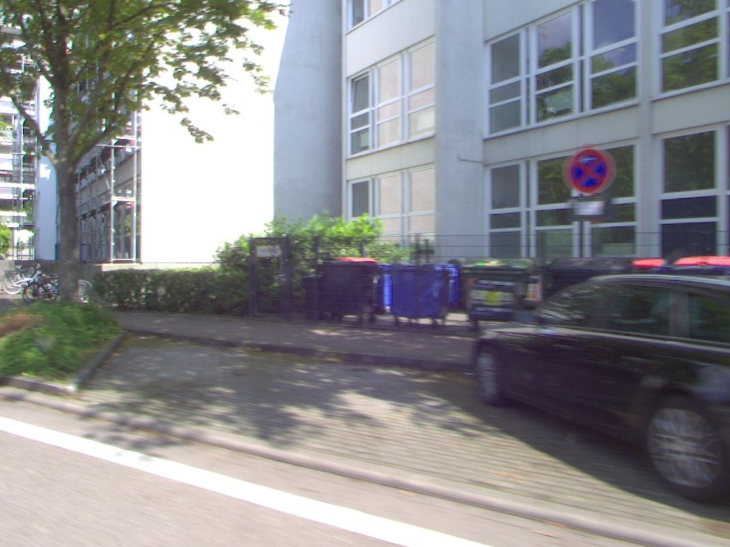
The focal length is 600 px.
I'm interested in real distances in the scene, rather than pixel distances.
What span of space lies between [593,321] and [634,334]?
33 centimetres

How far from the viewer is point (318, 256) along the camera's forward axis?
13.5 metres

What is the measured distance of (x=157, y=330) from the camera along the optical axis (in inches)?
500

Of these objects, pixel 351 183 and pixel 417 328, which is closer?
pixel 417 328

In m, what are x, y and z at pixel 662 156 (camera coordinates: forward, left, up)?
(14.00, -6.85, 2.61)

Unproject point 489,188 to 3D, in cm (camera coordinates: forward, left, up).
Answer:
(1864, -383, 253)

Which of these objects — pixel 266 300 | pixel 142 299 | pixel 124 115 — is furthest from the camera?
pixel 142 299

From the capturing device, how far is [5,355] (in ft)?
24.6

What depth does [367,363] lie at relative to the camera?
9784 millimetres

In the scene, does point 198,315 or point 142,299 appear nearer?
point 198,315

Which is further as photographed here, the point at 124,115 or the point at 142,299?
the point at 142,299

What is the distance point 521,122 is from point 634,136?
5.46 meters

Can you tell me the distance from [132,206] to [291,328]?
11695mm

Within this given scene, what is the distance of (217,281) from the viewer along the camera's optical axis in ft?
50.0

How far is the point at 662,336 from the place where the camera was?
16.6ft

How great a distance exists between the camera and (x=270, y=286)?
15214mm

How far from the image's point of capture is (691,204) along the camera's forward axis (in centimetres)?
1346

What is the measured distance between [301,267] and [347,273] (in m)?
2.78

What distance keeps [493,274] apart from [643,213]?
499 centimetres

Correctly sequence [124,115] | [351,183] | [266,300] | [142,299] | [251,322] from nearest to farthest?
1. [124,115]
2. [251,322]
3. [266,300]
4. [142,299]
5. [351,183]

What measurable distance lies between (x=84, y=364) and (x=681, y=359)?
7.19m

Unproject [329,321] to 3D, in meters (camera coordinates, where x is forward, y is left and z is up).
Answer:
(13.55, 0.81, -1.04)

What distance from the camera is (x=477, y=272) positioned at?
1185 cm
